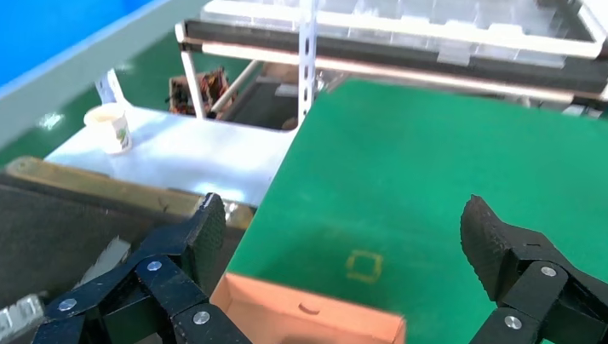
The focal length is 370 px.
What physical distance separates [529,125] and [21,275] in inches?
30.75

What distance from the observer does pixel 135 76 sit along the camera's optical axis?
203.0 centimetres

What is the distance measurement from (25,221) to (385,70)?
0.735 m

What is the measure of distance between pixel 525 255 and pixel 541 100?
35.97 inches

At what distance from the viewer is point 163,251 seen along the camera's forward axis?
118 millimetres

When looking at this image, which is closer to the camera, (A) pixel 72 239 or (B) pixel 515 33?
(A) pixel 72 239

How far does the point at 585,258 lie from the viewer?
0.410m

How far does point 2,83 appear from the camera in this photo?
16.4cm

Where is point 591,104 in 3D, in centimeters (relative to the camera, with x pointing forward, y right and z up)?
(75.5, 61.3, 14.5)

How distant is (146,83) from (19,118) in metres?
1.983

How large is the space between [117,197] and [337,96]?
1.305 feet

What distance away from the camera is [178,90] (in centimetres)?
158.5

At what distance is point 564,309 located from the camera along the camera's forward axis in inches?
3.80

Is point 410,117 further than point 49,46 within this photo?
Yes

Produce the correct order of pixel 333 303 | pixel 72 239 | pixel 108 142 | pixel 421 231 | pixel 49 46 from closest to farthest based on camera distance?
pixel 49 46 < pixel 333 303 < pixel 421 231 < pixel 72 239 < pixel 108 142

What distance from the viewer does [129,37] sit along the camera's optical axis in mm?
222

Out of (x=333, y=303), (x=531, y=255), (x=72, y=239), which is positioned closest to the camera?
(x=531, y=255)

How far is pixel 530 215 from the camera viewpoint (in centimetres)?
45.9

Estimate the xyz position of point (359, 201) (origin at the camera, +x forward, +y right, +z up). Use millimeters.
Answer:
(480, 73, -39)

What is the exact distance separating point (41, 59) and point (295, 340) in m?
0.295

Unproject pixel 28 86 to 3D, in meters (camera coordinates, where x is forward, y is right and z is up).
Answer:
(0.170, -0.121, 0.037)

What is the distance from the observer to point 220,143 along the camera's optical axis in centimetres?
76.5

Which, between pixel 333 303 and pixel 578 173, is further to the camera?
pixel 578 173
